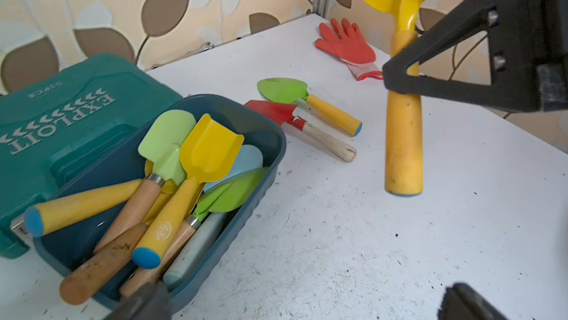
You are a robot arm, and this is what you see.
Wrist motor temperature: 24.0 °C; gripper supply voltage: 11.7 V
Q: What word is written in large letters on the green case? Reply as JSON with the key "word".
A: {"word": "EXPLOIT"}
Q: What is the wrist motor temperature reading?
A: 24.0 °C
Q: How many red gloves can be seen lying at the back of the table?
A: There is one red glove.
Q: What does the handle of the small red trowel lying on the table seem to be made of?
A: It seems to be made of wood.
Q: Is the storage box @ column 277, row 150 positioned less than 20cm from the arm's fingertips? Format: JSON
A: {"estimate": false}
